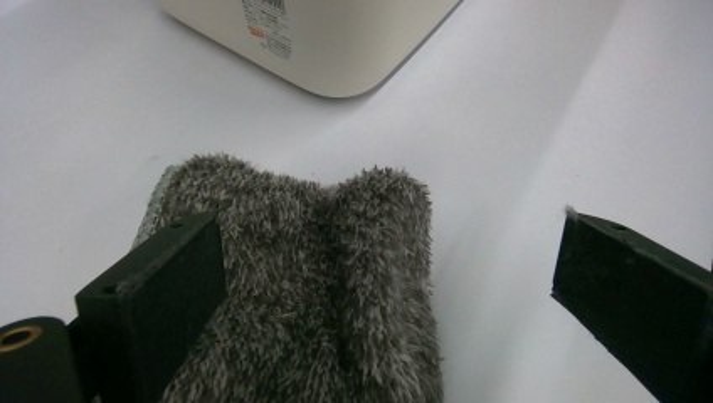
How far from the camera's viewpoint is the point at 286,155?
189 millimetres

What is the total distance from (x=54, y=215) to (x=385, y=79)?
0.604 ft

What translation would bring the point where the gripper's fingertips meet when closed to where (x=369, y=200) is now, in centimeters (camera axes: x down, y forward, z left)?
(-0.8, 1.8, 0.5)

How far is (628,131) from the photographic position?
20.4 cm

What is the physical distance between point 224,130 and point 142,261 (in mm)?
140

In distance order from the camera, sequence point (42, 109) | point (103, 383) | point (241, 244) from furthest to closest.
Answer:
1. point (42, 109)
2. point (241, 244)
3. point (103, 383)

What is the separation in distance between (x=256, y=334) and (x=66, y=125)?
16.5 centimetres

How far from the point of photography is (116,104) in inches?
7.97

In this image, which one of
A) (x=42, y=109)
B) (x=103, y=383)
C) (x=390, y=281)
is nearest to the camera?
(x=103, y=383)

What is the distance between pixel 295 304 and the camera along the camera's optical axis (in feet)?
0.453

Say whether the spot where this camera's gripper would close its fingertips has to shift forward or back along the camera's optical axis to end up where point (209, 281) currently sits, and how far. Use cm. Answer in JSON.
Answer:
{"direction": "back", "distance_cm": 2.8}

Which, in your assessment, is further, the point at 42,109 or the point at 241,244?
the point at 42,109

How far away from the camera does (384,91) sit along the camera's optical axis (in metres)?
0.213

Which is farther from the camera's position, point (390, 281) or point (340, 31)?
point (340, 31)

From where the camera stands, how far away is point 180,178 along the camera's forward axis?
137 millimetres

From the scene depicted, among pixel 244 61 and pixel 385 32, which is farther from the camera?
pixel 244 61

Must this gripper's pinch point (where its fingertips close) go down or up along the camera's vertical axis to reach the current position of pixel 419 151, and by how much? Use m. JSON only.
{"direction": "up", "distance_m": 0.034}

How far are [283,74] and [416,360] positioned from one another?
6.25 inches

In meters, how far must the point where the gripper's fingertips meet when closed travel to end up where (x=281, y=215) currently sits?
0.051

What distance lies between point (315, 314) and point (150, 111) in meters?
0.150

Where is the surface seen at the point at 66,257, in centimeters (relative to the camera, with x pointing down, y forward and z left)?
(2.5, 16.0, 12.9)

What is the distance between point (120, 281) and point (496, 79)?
0.721ft

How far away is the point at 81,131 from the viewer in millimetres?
193

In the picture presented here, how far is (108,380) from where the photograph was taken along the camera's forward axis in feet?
0.203

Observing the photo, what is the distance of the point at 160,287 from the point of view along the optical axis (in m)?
0.068

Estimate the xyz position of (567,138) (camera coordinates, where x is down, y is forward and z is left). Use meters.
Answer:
(-0.035, 0.200, -0.116)

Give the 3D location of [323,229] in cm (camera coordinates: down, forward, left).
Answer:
(1.1, 15.1, 1.4)
